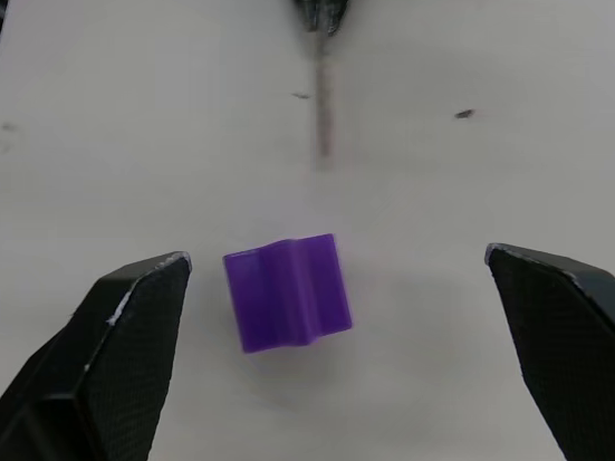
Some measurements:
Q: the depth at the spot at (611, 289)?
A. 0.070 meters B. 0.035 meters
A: A. 0.070 meters
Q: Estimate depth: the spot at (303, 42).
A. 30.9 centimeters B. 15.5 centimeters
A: B. 15.5 centimeters
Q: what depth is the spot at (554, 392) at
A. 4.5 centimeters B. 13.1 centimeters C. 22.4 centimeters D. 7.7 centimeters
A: D. 7.7 centimeters
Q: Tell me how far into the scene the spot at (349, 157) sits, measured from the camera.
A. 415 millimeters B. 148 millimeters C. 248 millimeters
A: B. 148 millimeters
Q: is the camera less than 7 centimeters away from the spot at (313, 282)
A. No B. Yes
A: A. No
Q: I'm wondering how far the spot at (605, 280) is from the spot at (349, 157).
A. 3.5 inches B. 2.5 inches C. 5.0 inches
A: A. 3.5 inches
